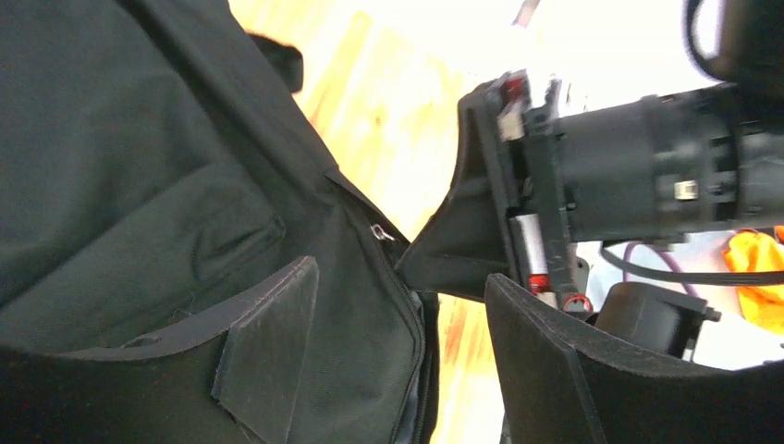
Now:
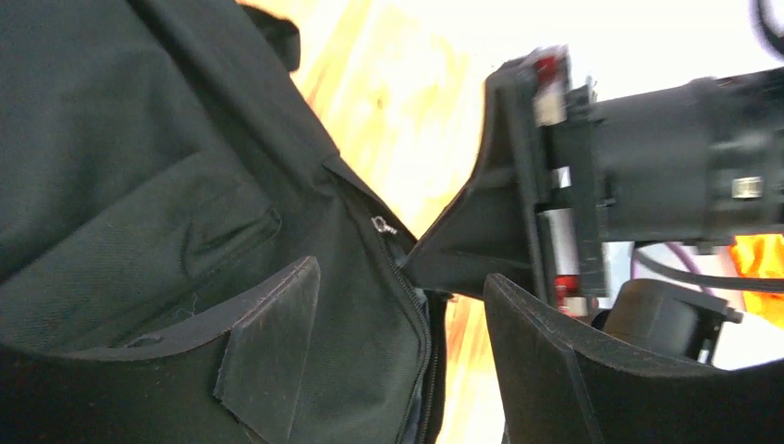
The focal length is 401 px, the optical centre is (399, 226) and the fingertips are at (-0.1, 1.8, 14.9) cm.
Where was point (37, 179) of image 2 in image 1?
[64, 193]
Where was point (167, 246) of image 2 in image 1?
[179, 252]
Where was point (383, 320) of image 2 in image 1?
[380, 321]
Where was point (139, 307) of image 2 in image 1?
[151, 309]
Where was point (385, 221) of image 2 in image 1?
[384, 229]
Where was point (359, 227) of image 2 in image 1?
[358, 233]
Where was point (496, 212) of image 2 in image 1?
[475, 217]
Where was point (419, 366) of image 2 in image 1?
[414, 365]
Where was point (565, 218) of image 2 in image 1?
[534, 222]
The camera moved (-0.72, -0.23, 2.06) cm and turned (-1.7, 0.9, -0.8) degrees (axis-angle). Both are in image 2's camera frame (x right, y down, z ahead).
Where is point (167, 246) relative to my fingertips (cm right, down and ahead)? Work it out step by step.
Same point in image 1: (179, 252)
Lens distortion: small
Without the rotation = (179, 252) rotated by (1.7, -0.9, 0.8) degrees = (171, 237)
Shift in y = 237 - 246 = -9 px, too small to triangulate
Estimated depth ≈ 19.0 cm
Right of the camera = (x - centre x) × depth / focal length = (167 - 399) × 19.0 / 401 = -11.0 cm
Down from the camera = (y - centre y) × depth / focal length = (246 - 226) × 19.0 / 401 = 0.9 cm
Offset = (right, down, depth) - fingertips = (-11.0, 0.9, 19.0) - (-0.1, 1.8, 14.9) = (-10.9, -0.9, 4.1) cm
Is that point where the fingertips would close? no
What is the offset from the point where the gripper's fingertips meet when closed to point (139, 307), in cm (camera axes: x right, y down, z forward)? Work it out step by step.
Same point in image 1: (151, 309)
Lens distortion: small
Without the rotation = (151, 309) rotated by (1.7, -0.9, 0.8) degrees = (143, 294)
Shift in y = 294 - 307 = -13 px
Pixels from centre = 294 - 226 = 68 px
Depth = (focal length × move down - pixels from centre × move ahead) / shift = (401 × (-0.23) - 68 × 2.06) / (-13) = (-92.23 - 140.08) / (-13) = -232.31 / (-13) = 17.9 cm
Right of the camera ≈ -11.8 cm
Down from the camera ≈ 3.7 cm
Offset = (right, down, depth) - fingertips = (-11.8, 3.7, 17.9) - (-0.1, 1.8, 14.9) = (-11.7, 1.9, 3.0) cm
Is that point where the fingertips would close? no
